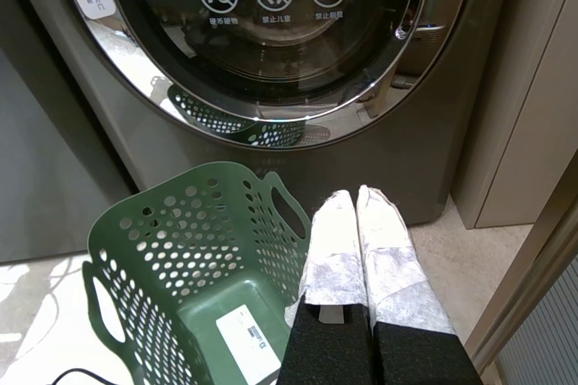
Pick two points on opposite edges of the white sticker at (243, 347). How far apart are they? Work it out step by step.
Physical size ≈ 6.7 cm
Opposite edges: (232, 354), (264, 336)
Size in the image = sqrt((264 - 232)^2 + (354 - 336)^2) = 37 px
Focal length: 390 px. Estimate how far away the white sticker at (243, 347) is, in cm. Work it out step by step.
Depth = focal length * physical size / size in the image = 390 * 6.7 / 37 = 70.6 cm
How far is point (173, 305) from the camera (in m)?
0.766
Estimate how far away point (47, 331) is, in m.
0.793
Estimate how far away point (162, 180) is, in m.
0.739
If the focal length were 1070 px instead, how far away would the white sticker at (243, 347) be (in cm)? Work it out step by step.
Depth = focal length * physical size / size in the image = 1070 * 6.7 / 37 = 193.8 cm
